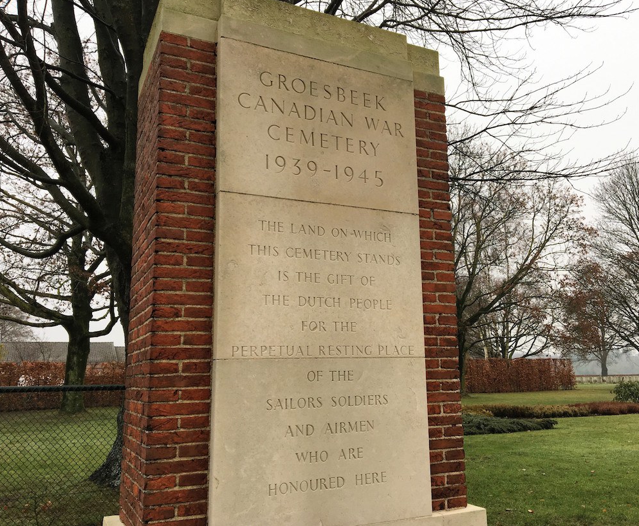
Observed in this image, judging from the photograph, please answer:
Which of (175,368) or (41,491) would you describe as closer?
(175,368)

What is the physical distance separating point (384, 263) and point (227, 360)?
56.9 inches

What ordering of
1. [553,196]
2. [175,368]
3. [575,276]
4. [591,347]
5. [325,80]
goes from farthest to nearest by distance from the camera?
[591,347], [575,276], [553,196], [325,80], [175,368]

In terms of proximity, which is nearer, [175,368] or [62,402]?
[175,368]

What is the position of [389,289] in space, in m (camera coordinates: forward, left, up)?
(4.19, -0.55, -0.20)

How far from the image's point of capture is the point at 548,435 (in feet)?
46.8

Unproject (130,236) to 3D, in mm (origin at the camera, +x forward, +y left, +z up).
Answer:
(7074, 2509, 354)

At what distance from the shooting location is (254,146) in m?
3.92

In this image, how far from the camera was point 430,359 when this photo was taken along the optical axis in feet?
14.3

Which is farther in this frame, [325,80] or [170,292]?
[325,80]

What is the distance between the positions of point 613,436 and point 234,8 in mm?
14190

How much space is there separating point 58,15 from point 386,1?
5.28 m

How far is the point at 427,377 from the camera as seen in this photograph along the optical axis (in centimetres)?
431

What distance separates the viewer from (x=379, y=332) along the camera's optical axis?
4.10m

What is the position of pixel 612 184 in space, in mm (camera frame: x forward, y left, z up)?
(31260, -17188, 4629)

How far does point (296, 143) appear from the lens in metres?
4.07

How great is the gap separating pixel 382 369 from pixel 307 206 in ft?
4.46

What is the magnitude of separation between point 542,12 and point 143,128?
651 cm

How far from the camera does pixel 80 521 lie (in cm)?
663

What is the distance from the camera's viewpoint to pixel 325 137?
420 centimetres

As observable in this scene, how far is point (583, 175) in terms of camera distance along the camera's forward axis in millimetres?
8303

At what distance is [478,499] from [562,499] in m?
1.18

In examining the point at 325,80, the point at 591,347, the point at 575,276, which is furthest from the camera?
the point at 591,347
